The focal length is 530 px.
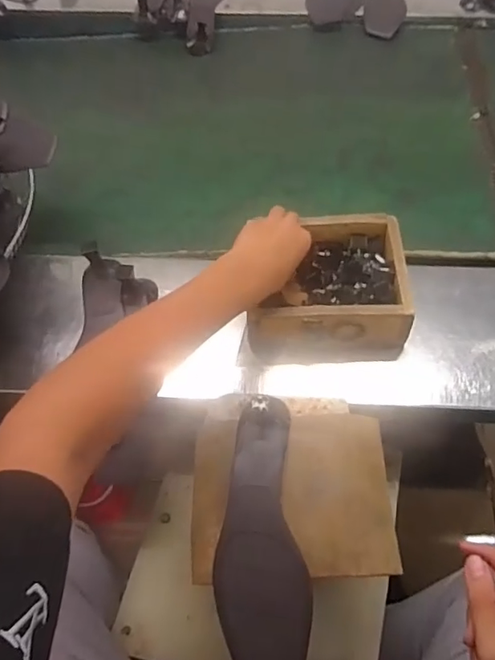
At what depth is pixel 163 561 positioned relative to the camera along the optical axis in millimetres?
612

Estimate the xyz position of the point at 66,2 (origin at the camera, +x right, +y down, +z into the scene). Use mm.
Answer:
(-361, -655, 1112)

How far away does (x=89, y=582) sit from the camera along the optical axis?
1.923 feet

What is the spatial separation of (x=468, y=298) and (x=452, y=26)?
2.010 ft

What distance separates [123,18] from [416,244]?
2.321 feet

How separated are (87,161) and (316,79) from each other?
1.347 ft

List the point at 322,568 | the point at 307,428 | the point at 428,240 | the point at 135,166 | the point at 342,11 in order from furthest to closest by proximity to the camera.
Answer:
the point at 342,11 > the point at 135,166 > the point at 428,240 > the point at 307,428 > the point at 322,568

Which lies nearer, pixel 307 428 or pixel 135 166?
pixel 307 428

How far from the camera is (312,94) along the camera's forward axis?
35.30 inches

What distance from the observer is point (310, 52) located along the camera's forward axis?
3.155 feet

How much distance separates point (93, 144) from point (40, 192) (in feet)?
0.41

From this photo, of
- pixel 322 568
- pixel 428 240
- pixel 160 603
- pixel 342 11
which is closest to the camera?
pixel 322 568

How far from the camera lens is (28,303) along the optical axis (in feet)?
2.23

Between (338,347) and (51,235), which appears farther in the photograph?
(51,235)

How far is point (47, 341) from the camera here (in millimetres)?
643

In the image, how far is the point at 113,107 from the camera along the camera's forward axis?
880 mm

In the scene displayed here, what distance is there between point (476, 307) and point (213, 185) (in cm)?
41.8

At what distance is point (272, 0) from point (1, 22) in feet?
1.67

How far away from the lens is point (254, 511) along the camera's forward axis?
0.48m

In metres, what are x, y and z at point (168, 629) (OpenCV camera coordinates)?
(-0.085, 0.326, 0.578)

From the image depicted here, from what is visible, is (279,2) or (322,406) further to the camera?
(279,2)

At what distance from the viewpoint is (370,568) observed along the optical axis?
1.510ft

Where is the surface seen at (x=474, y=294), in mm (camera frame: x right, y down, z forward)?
(278, -43, 641)
